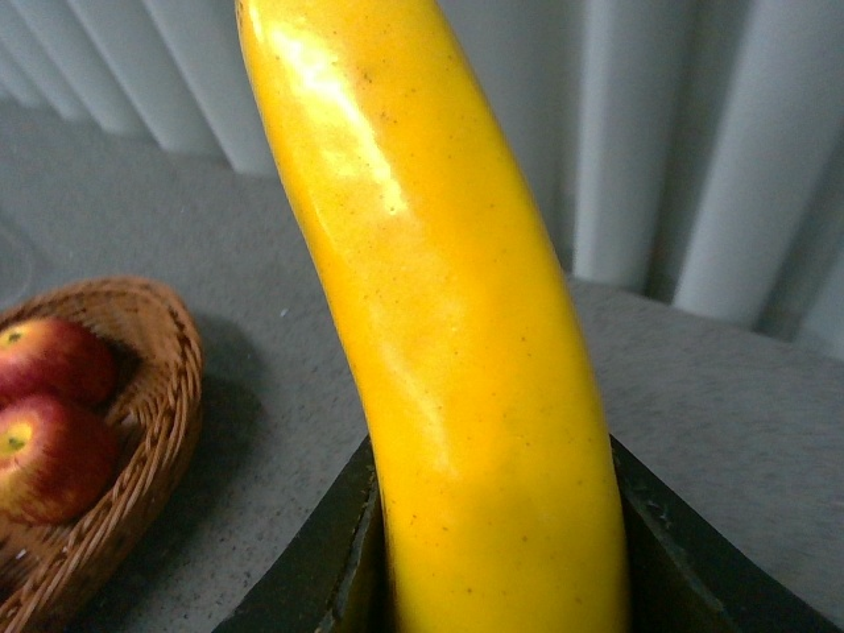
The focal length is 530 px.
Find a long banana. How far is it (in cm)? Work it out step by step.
Location: (420, 220)
Opposite edges: (341, 340), (564, 280)
Size in pixels = √((564 − 341)² + (340 − 280)²) = 231 px
Actual size ≈ 3.5 cm
Depth = focal length × actual size ÷ size in pixels = 530 × 3.5 ÷ 231 = 8.0 cm
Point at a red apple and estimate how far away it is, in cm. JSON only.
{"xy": [48, 355], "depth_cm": 31.9}
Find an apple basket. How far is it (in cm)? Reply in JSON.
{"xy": [54, 566], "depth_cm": 24.3}
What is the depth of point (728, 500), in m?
0.254
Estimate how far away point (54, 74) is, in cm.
63.1
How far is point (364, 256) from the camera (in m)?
0.075
